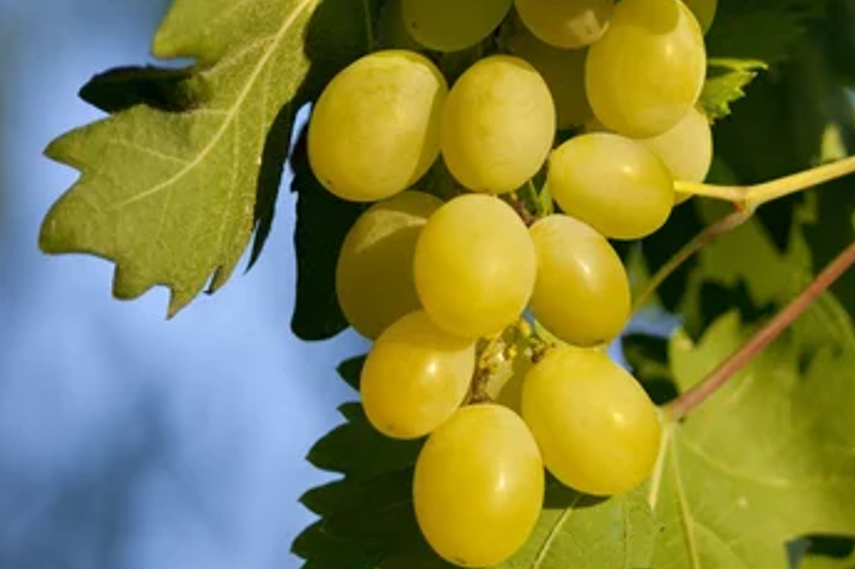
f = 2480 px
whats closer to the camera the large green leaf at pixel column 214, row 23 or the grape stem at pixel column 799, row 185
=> The large green leaf.
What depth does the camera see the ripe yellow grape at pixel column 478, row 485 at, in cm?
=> 33.0 cm.
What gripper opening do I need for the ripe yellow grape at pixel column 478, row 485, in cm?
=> 1.7 cm.
